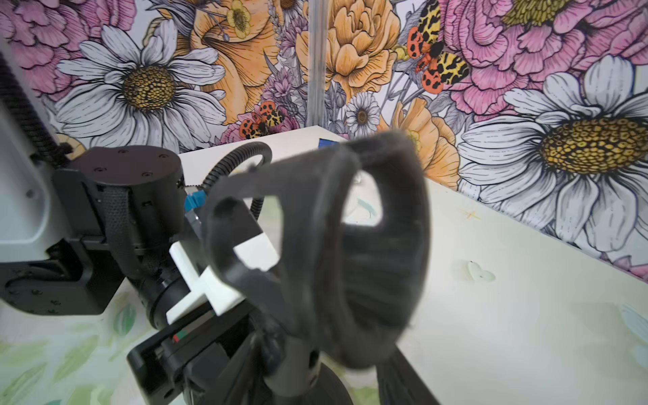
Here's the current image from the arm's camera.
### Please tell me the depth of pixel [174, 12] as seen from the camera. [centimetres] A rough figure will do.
Along the camera's viewing axis, pixel [174, 12] is 45 centimetres out.

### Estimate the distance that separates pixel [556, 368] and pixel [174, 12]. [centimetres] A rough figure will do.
The segment joining pixel [556, 368] and pixel [174, 12] has a length of 77 centimetres.

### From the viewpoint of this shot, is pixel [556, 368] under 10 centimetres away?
no

